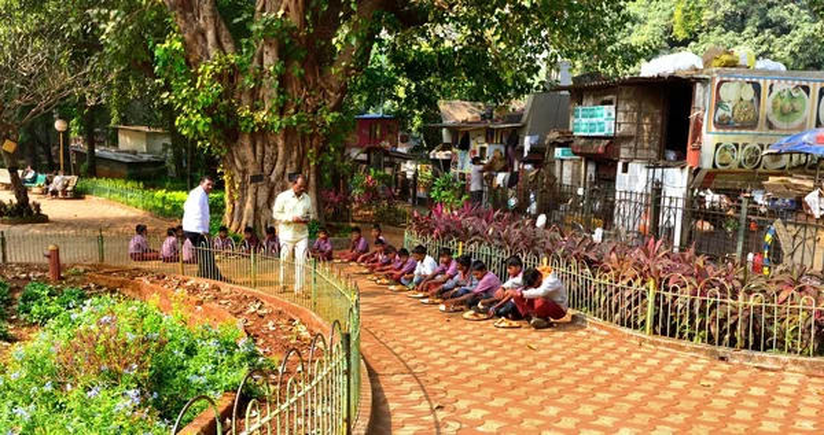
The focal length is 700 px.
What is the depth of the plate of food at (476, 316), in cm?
921.9
